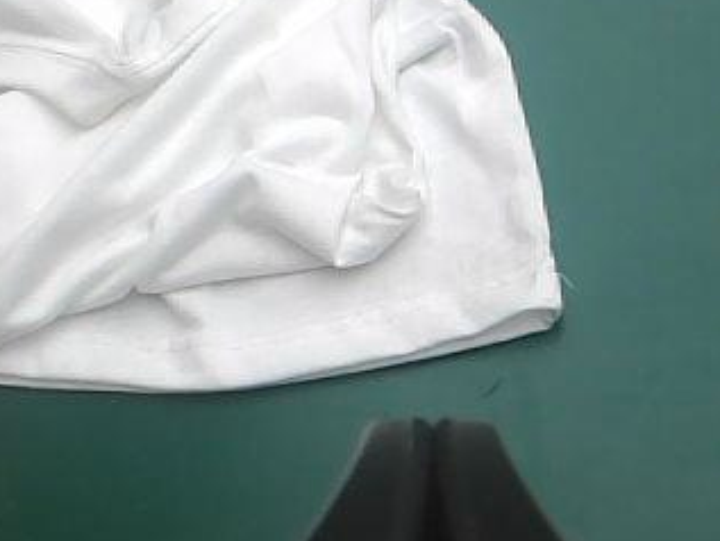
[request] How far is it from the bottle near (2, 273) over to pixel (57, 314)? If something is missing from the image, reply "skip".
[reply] skip
[request] Tell me how far into the scene pixel (141, 344) sits, measured from the camera.
[reply] 39.0 centimeters from the camera.
[request] Find the T-shirt. Give the pixel, then the depth in centimeters. If something is missing from the image, reply "skip".
[reply] (148, 194), 40.1 centimeters
